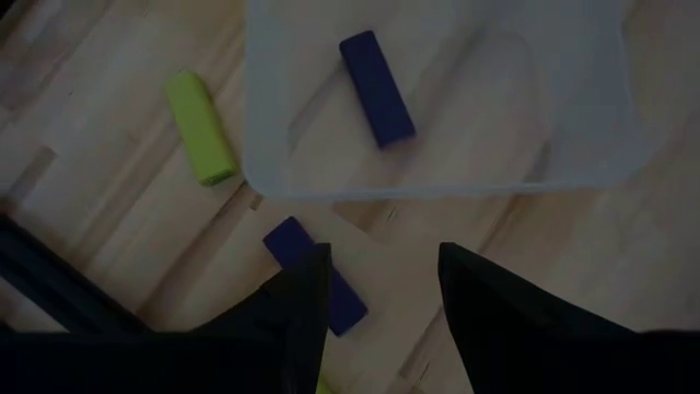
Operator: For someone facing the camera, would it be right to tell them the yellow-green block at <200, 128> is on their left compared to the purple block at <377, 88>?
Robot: no
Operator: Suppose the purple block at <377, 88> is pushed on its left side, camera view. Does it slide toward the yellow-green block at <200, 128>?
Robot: no
